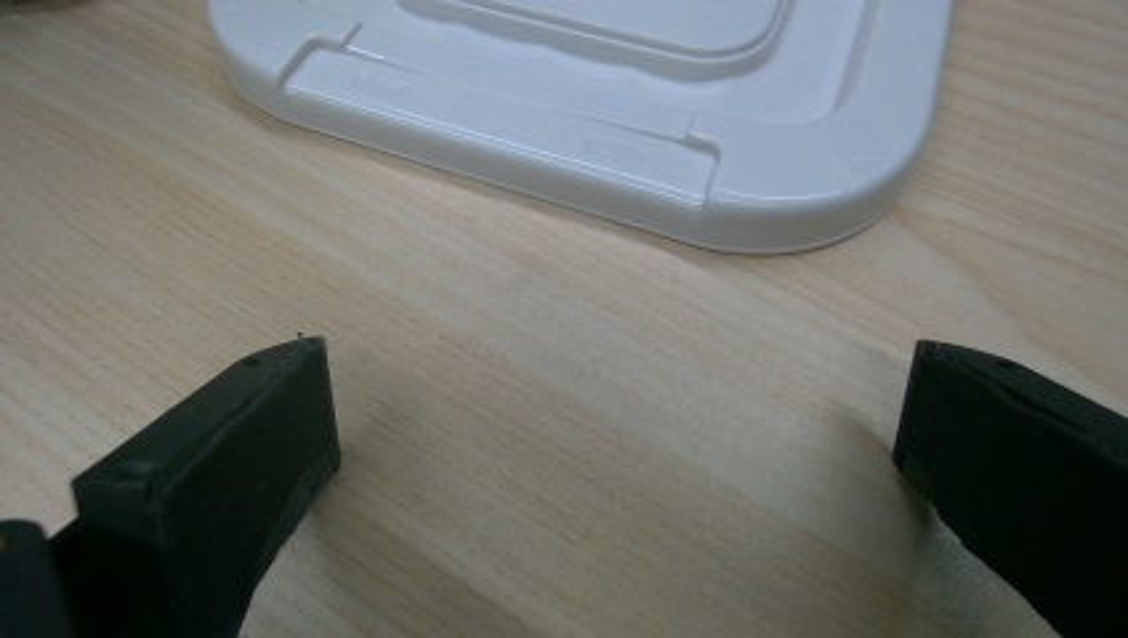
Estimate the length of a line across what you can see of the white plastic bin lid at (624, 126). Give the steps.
Physical size ≈ 13.0 cm
Opposite edges: (307, 126), (927, 126)
Apparent size = 927 - 307 = 620 px
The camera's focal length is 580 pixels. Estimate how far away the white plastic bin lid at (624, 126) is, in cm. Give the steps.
Distance = focal length · physical size / apparent size = 580 · 13.0 / 620 = 12.2 cm
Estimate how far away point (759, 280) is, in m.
0.112
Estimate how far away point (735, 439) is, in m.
0.098
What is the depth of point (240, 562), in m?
0.060
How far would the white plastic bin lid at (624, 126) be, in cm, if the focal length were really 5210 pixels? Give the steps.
Distance = focal length · physical size / apparent size = 5210 · 13.0 / 620 = 109.2 cm
